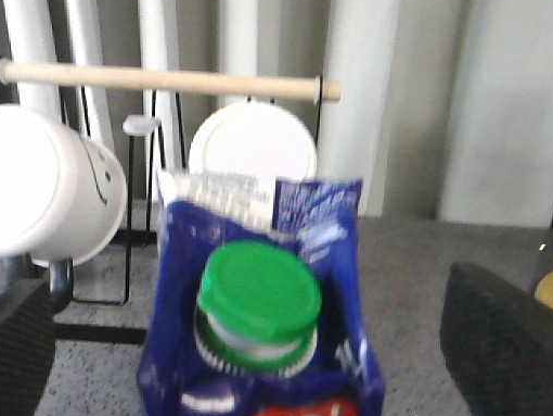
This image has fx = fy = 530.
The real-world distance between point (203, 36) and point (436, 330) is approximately 0.325 m.
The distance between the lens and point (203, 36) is 0.495 m.
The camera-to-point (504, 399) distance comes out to 0.100 m.
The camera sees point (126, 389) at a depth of 0.346 m.
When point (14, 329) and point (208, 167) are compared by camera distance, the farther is point (208, 167).
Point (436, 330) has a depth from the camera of 0.407 m.
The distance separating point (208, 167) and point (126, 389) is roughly 0.155 m.
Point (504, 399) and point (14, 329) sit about 0.089 m from each other.
